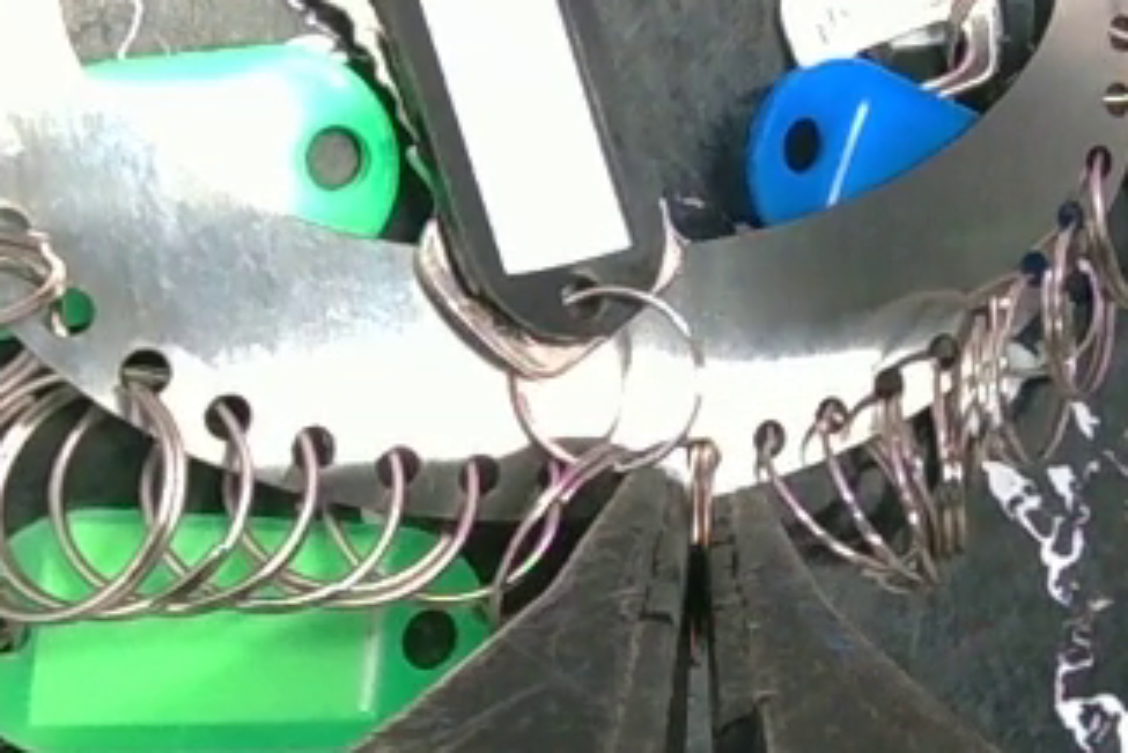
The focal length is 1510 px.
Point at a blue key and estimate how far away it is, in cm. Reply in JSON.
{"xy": [852, 123], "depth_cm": 15.8}
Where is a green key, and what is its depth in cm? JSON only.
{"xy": [230, 685], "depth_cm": 13.4}
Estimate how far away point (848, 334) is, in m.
0.158
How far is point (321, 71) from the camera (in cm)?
13.8
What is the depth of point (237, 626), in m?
0.134
